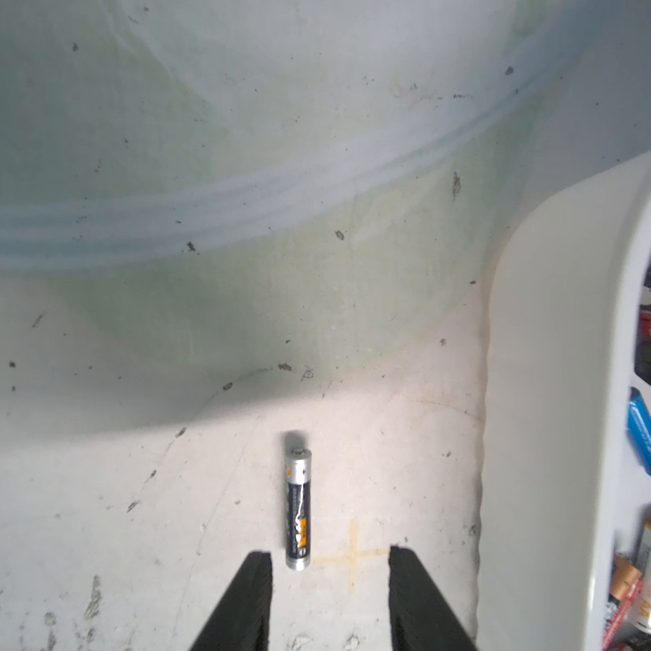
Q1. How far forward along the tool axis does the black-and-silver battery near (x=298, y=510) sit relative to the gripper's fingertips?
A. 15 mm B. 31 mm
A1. B.

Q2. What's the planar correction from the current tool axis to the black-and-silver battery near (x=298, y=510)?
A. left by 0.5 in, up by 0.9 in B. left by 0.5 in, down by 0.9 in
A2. B.

